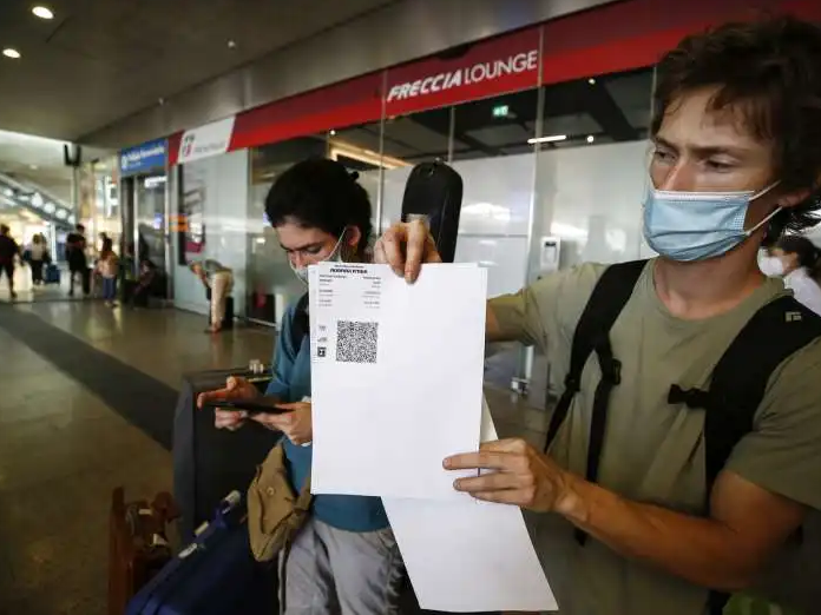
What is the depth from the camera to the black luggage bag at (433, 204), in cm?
129.7
